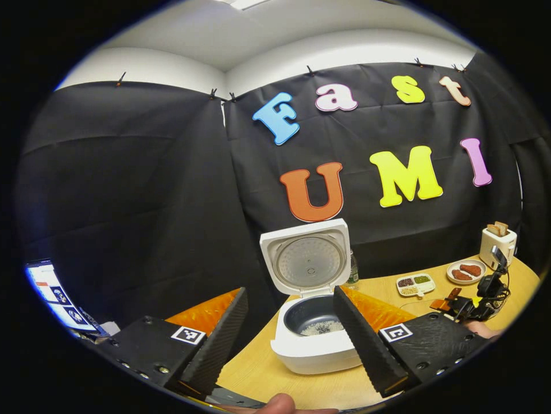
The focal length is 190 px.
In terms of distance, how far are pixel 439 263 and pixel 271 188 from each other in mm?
986

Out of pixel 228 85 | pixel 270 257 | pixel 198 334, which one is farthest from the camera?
pixel 228 85

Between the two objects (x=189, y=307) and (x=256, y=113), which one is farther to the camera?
(x=256, y=113)

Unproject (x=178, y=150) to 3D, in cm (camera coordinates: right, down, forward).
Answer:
(-46.3, -29.8, 73.6)

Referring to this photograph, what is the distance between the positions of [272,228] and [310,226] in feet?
1.69

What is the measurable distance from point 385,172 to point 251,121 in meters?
0.79

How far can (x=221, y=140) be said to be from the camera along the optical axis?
935 millimetres

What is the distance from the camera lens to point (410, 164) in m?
0.63

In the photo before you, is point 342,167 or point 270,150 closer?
point 342,167

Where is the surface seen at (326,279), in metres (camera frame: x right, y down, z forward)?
(0.147, 0.243, 0.484)

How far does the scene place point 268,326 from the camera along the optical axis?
1.633 feet

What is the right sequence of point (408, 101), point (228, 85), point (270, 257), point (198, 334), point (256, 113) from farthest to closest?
point (228, 85)
point (256, 113)
point (408, 101)
point (270, 257)
point (198, 334)

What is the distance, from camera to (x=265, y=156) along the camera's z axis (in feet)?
3.08

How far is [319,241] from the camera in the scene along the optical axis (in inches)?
17.24

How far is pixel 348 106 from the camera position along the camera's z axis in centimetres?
74.8

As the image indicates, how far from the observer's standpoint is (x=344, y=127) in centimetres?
77.2

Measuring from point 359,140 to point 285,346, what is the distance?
35.81 inches

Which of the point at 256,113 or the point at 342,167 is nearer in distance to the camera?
the point at 342,167

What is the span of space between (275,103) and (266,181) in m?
0.53

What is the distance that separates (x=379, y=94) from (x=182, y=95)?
1.05 metres

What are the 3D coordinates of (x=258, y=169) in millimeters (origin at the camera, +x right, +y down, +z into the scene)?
(-92, -226, 951)

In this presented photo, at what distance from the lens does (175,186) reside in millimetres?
721

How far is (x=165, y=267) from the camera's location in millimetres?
620
